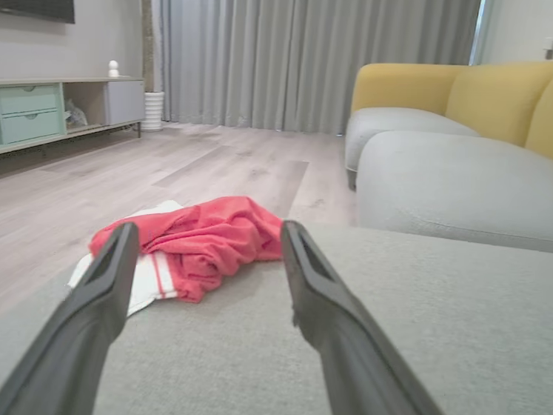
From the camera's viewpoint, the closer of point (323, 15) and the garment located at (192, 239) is the garment located at (192, 239).
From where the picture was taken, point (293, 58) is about 360 cm away.
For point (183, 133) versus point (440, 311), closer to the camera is point (440, 311).
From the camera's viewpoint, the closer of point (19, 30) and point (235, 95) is point (19, 30).
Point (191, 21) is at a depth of 361 cm.
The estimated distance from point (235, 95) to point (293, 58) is 68 cm.
